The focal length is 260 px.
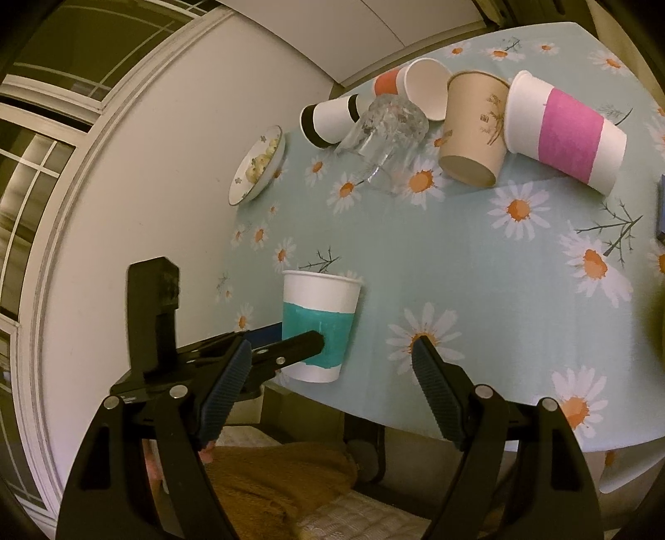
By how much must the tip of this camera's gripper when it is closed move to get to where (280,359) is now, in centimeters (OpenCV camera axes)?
(-3.4, 2.0, 3.7)

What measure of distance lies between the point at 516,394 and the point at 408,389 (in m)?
0.09

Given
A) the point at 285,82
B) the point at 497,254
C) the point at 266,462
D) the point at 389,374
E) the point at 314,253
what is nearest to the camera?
the point at 497,254

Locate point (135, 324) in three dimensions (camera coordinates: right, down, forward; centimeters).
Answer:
(-13.0, 3.2, 13.3)

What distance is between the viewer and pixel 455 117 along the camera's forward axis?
6.00 inches

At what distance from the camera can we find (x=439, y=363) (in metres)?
0.09

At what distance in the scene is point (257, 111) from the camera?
92.0 centimetres

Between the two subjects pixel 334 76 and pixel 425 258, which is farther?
pixel 334 76

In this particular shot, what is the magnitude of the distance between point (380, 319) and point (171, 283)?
182 mm

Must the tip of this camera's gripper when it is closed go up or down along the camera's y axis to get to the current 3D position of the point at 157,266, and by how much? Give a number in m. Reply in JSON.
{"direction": "up", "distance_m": 0.044}

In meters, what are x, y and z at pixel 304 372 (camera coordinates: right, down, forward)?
(-0.021, 0.081, 0.204)

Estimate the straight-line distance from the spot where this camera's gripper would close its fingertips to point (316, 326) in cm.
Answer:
7.3

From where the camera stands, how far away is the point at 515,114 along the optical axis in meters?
0.11

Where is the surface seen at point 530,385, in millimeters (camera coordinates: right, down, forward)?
(133, 72, 118)

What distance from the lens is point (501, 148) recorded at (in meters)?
0.14

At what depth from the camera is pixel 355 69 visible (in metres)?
1.15

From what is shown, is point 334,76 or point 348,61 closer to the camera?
point 348,61

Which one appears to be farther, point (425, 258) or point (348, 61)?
point (348, 61)

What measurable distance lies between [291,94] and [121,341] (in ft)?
4.28

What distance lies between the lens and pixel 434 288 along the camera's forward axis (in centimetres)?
19.4

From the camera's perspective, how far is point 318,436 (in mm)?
693

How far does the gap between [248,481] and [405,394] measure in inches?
12.08

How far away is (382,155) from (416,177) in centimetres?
4.5

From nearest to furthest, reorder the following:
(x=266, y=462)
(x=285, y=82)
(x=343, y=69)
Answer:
(x=266, y=462), (x=285, y=82), (x=343, y=69)

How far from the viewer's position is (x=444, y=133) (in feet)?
0.54

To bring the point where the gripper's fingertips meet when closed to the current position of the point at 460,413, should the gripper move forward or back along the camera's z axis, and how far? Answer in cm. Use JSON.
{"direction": "back", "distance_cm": 6.4}

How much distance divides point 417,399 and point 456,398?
120mm
